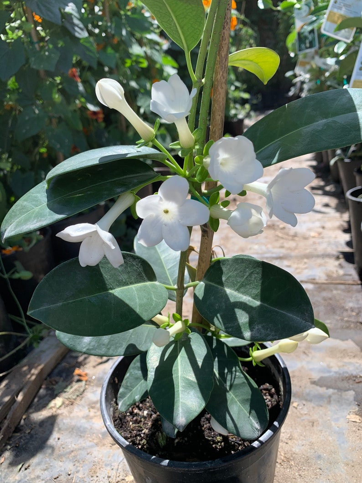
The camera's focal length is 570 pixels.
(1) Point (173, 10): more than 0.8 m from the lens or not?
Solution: no
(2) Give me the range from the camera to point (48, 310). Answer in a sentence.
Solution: The distance from the camera to point (48, 310) comes out to 0.359 m.
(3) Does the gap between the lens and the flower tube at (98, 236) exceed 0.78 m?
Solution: no
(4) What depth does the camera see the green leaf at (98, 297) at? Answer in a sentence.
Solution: Looking through the camera, the green leaf at (98, 297) is about 0.377 m away.
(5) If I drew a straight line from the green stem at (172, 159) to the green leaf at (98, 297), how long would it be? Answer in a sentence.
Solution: A string stretched from the green stem at (172, 159) to the green leaf at (98, 297) would measure 0.102 m.
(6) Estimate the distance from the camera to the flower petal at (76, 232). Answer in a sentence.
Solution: Measured from the camera, the flower petal at (76, 232) is 0.334 m away.
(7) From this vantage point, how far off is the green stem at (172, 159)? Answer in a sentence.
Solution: Looking through the camera, the green stem at (172, 159) is about 0.368 m away.
